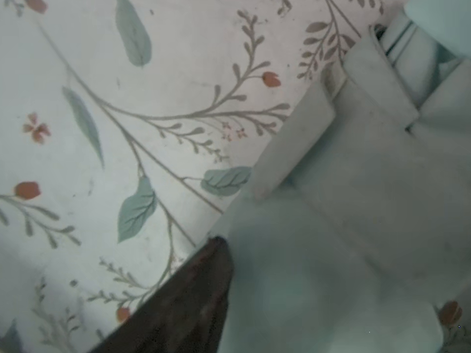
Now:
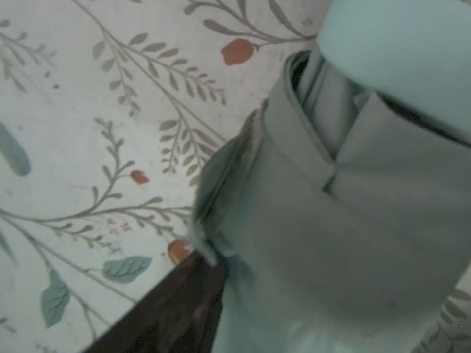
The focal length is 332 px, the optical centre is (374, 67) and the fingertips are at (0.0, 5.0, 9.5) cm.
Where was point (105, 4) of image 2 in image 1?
out of view
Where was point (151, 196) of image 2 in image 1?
[278, 102]
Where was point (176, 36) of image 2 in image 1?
out of view
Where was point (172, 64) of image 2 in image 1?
out of view
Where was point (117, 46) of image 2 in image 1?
out of view
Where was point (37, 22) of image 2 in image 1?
out of view
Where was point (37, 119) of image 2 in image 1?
[174, 5]
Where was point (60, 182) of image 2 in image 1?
[180, 76]
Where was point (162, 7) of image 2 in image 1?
out of view
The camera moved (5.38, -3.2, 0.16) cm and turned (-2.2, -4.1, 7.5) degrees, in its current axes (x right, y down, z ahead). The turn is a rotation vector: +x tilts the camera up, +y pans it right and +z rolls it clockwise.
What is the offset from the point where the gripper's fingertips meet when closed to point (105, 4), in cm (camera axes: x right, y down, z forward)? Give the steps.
In image 1: out of view, so can't triangulate
Depth by eye ≈ 9.9 cm
Right of the camera = (x - centre x) × depth / focal length = (105 - 374) × 9.9 / 332 = -8.0 cm
Down from the camera = (y - centre y) × depth / focal length = (4 - 67) × 9.9 / 332 = -1.9 cm
Offset = (right, down, depth) - fingertips = (-8.0, -1.9, 9.9) - (0.0, 5.0, 9.5) = (-8.0, -6.9, 0.4) cm
Between the fingers? no
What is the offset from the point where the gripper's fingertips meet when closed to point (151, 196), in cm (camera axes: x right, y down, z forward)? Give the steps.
In image 1: (278, 102)
Lens distortion: small
Corrected for the turn = (278, 102) rotated by (2.2, 4.1, -7.5) degrees = (308, 99)
Shift in x = 308 - 151 = 157 px
Pixels from centre = 308 - 374 = -66 px
Depth = (focal length × move right - pixels from centre × move ahead) / shift = (332 × 5.38 - (-66) × 0.16) / 157 = (1786.16 - (-10.56)) / 157 = 1796.72 / 157 = 11.4 cm
Right of the camera ≈ -7.6 cm
Down from the camera ≈ 4.2 cm
Offset = (right, down, depth) - fingertips = (-7.6, 4.2, 11.4) - (0.0, 5.0, 9.5) = (-7.6, -0.8, 1.9) cm
Between the fingers? no
